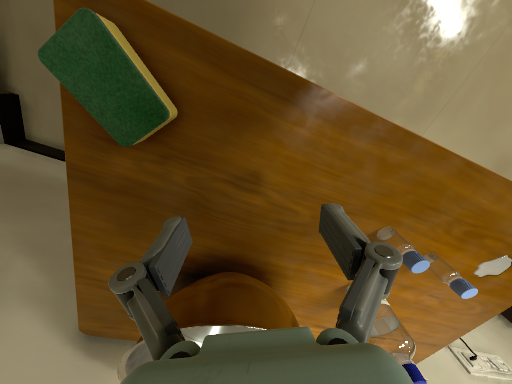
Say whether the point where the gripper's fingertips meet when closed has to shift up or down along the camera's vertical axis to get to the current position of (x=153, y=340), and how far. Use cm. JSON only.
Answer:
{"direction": "down", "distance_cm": 3.2}

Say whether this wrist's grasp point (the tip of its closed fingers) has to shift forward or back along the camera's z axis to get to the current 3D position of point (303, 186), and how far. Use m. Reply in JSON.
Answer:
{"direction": "forward", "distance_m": 0.122}

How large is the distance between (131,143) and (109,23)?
0.332 ft

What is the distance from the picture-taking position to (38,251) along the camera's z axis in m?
0.509

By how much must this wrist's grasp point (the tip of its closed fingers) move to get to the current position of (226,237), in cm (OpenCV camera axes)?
(-4.6, 5.0, 15.8)

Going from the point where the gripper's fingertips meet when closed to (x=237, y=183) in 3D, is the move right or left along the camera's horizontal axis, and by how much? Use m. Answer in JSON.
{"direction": "left", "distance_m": 0.024}

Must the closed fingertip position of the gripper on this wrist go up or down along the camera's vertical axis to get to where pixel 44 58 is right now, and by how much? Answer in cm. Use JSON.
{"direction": "up", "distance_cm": 13.6}

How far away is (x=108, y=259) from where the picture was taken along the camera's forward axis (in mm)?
302

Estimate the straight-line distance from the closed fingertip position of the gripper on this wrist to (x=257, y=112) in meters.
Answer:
0.137

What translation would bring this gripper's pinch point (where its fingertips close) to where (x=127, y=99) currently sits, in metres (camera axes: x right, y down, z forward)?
(-0.119, -0.110, 0.035)

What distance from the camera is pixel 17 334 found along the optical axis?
0.370 metres

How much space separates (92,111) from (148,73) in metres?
0.064

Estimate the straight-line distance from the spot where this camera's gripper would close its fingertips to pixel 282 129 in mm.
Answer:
134

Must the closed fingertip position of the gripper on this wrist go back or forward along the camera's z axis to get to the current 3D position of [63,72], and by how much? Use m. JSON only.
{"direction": "forward", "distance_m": 0.024}

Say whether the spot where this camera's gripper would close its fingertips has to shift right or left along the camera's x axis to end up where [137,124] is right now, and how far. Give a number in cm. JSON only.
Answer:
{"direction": "left", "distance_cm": 11.7}

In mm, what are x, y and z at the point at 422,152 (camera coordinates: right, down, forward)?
(221, -52, 241)

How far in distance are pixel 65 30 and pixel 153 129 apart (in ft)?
0.299

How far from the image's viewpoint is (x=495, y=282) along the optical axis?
1.246 feet

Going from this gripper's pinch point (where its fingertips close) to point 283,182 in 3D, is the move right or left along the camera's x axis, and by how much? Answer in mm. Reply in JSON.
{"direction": "right", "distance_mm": 39}

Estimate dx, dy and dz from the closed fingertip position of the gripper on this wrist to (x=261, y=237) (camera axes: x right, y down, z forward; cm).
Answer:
(1.0, 5.1, 16.1)
